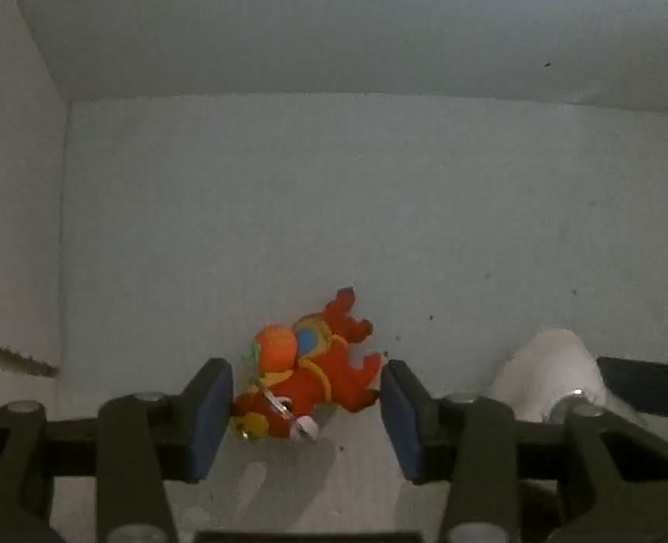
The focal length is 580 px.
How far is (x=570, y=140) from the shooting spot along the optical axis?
0.714 feet

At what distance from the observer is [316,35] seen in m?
0.17

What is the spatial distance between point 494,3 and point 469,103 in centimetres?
5.5

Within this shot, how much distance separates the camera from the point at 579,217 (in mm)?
212

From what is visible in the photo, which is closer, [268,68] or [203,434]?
[203,434]

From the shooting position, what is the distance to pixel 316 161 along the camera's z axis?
0.20m

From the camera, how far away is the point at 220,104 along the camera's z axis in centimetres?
19.6

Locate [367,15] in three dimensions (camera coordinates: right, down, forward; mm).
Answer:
(10, -77, 164)

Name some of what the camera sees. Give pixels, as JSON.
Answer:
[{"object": "metal key ring", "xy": [274, 400]}]

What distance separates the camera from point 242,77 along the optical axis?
0.619 feet

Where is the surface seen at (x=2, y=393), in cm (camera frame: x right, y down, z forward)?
(-8.9, 3.4, 13.6)

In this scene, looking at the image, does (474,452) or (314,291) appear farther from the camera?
(314,291)

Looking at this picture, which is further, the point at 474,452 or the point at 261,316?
the point at 261,316

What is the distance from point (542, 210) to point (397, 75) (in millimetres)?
74

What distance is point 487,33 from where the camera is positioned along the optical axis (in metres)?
0.17

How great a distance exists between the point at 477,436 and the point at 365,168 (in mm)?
129

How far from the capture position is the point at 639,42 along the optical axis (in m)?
0.18

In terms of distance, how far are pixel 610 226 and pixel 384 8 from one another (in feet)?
0.41
